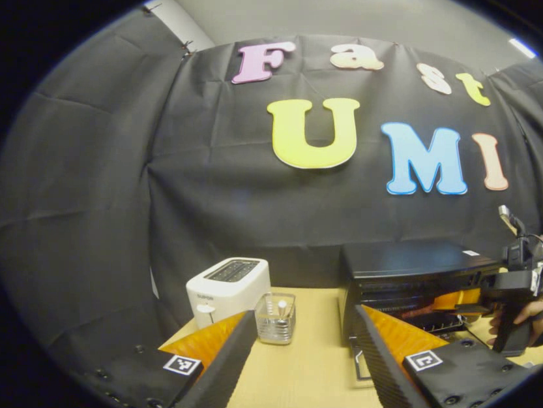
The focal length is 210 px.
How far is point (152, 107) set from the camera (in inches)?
27.89

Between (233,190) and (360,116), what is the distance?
1.894 ft

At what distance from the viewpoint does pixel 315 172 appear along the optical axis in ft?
2.325

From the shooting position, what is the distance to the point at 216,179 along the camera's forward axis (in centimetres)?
76.2

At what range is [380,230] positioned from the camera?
0.660 metres

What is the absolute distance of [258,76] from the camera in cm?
78.7

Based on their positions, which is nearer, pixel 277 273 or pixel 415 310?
pixel 415 310

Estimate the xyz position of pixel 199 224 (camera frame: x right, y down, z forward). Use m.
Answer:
(-0.279, 0.086, 0.768)

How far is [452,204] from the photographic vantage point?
23.24 inches

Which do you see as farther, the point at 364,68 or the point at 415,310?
the point at 364,68

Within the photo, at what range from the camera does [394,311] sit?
1.001ft

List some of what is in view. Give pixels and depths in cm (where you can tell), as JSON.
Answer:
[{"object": "table", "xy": [305, 383]}, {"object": "oven", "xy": [412, 272], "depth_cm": 29.5}]

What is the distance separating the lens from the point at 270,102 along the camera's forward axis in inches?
29.60

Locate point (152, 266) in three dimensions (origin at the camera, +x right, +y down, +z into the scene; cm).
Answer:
(-50.9, 28.1, 73.9)

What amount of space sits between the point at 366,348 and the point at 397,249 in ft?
1.503

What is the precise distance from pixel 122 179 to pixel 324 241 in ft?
2.557

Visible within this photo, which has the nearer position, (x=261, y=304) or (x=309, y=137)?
(x=261, y=304)

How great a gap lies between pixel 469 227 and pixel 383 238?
0.420m
